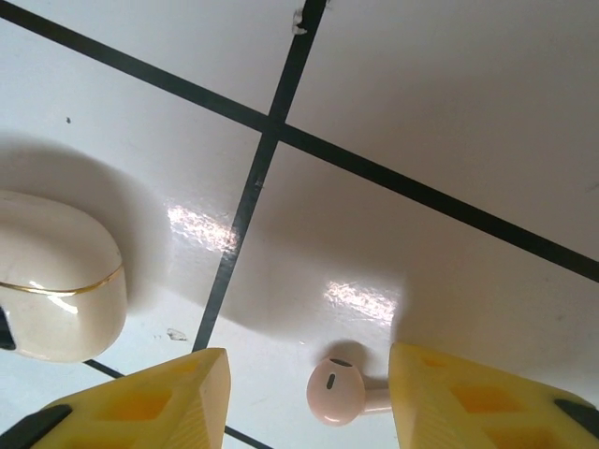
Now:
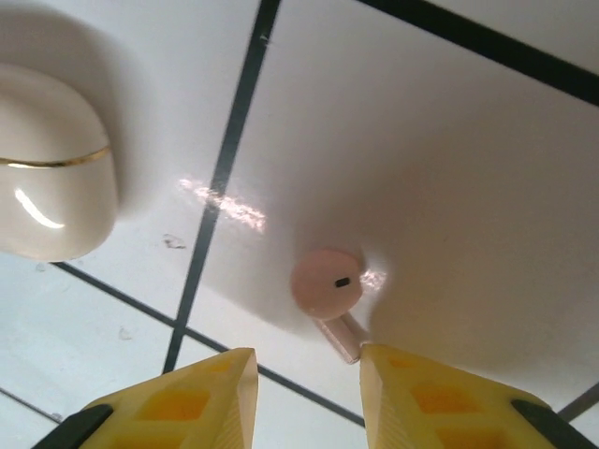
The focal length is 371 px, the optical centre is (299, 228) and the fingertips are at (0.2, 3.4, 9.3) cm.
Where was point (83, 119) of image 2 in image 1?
[102, 246]
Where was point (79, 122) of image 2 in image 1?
[98, 250]
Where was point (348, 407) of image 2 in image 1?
out of view
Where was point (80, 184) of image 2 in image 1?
[98, 302]
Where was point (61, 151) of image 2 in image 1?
[83, 278]
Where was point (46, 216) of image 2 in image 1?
[67, 331]
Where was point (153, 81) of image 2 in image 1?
[162, 209]
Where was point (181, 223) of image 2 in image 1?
[183, 319]
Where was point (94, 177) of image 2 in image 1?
[110, 292]
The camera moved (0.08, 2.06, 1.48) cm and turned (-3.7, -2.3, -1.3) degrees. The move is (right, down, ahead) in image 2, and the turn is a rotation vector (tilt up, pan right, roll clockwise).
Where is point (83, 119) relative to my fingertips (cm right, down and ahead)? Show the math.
In image 1: (102, 246)
Lens distortion: small
Corrected for the turn = (102, 246) rotated by (3.7, 2.3, 1.3) degrees = (121, 218)
Shift in y = 218 - 119 = 99 px
Pixels from centre = 218 - 228 = -10 px
Depth = (focal length * move down - pixels from centre * move ahead) / shift = (371 * 2.06 - (-10) * 1.48) / 99 = (764.26 - (-14.8)) / 99 = 779.06 / 99 = 7.9 cm
Right of the camera = (x - centre x) * depth / focal length = (83 - 299) * 7.9 / 371 = -4.6 cm
Down from the camera = (y - centre y) * depth / focal length = (119 - 228) * 7.9 / 371 = -2.3 cm
From the fingertips = (right, down, depth) - fingertips = (-4.6, -2.3, 7.9) - (0.2, 3.4, 9.3) = (-4.8, -5.7, -1.4) cm
Would the fingertips close on that exact spot? no
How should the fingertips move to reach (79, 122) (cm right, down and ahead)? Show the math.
In image 1: (98, 250)
Lens distortion: small
Corrected for the turn = (98, 250) rotated by (3.7, 2.3, 1.3) degrees = (117, 222)
Shift in y = 222 - 122 = 100 px
Pixels from centre = 222 - 228 = -6 px
Depth = (focal length * move down - pixels from centre * move ahead) / shift = (371 * 2.06 - (-6) * 1.48) / 100 = (764.26 - (-8.88)) / 100 = 773.14 / 100 = 7.7 cm
Right of the camera = (x - centre x) * depth / focal length = (79 - 299) * 7.7 / 371 = -4.6 cm
Down from the camera = (y - centre y) * depth / focal length = (122 - 228) * 7.7 / 371 = -2.2 cm
From the fingertips = (right, down, depth) - fingertips = (-4.6, -2.2, 7.7) - (0.2, 3.4, 9.3) = (-4.8, -5.6, -1.6) cm
Would the fingertips close on that exact spot? no
